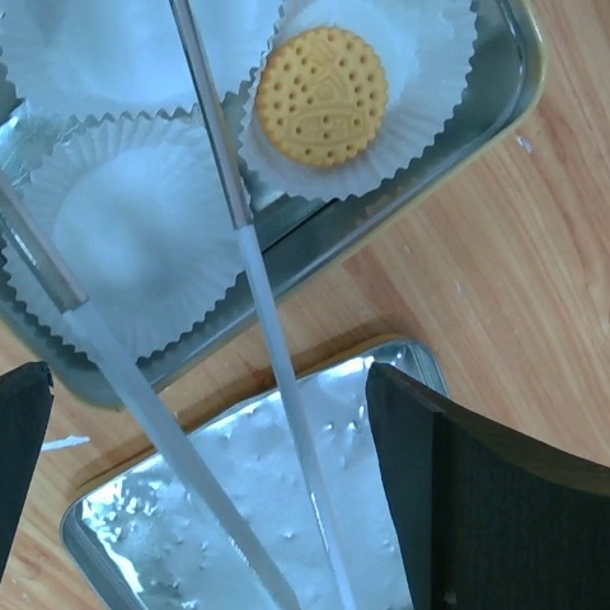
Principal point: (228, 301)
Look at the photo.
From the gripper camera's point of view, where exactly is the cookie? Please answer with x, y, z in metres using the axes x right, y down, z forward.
(0.033, -0.074, 0.195)
